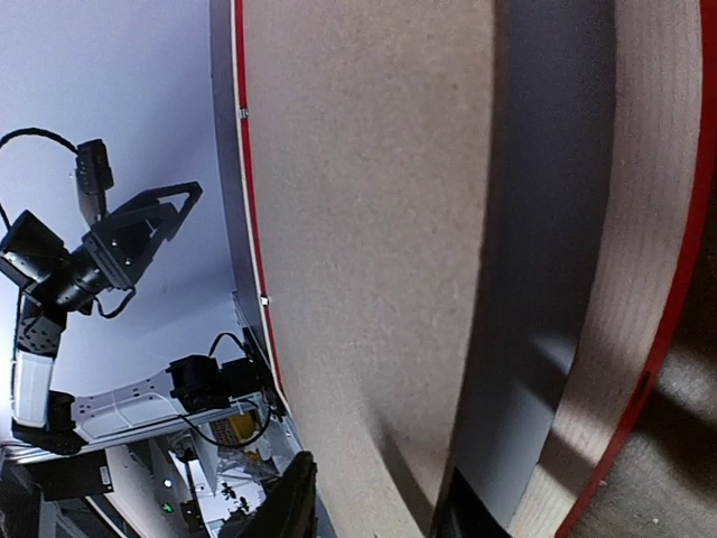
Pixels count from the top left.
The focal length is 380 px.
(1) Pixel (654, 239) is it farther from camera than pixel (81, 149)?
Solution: Nope
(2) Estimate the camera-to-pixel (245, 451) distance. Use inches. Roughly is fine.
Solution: 38 inches
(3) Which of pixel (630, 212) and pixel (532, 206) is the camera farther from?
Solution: Pixel (532, 206)
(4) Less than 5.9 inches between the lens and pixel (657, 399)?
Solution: Yep
